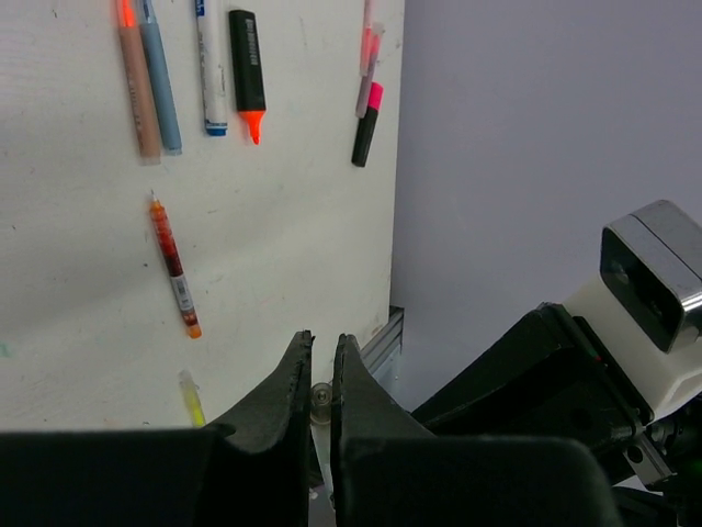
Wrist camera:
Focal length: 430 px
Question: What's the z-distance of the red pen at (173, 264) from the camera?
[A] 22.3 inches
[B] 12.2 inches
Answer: B

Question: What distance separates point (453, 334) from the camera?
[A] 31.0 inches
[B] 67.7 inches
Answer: A

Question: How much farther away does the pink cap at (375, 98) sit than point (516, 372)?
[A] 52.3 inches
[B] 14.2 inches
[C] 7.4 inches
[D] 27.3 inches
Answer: B

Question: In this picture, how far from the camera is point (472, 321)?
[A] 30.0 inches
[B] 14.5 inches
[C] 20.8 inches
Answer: A

